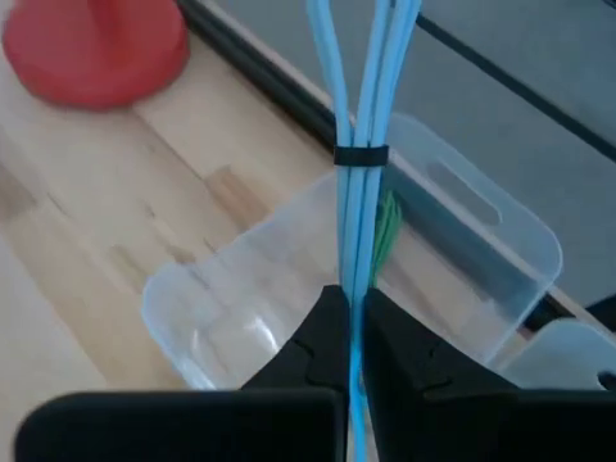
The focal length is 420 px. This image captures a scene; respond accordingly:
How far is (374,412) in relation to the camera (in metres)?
0.08

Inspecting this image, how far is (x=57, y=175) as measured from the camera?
0.31 m

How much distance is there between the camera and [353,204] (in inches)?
3.93

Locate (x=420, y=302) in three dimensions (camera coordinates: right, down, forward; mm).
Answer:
(78, 49, 287)

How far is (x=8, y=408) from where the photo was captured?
23.5 cm

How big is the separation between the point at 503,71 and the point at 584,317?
163.5 centimetres

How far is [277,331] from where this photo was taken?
0.883ft

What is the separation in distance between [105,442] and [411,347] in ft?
0.17

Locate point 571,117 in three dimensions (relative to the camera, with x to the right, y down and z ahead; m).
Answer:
(1.000, -0.430, 1.548)

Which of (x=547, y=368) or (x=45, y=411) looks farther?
(x=547, y=368)

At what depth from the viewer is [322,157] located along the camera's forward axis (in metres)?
0.34

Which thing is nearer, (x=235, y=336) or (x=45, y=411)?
(x=45, y=411)

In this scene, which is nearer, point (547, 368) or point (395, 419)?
point (395, 419)

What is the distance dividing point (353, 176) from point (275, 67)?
29.3 centimetres

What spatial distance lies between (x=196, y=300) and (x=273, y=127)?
6.20 inches

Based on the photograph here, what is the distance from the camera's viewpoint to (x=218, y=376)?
253mm

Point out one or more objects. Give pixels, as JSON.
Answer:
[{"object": "bundled light blue cable", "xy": [363, 118]}, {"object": "green cable", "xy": [384, 222]}]

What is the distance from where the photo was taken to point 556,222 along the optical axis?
1.31m
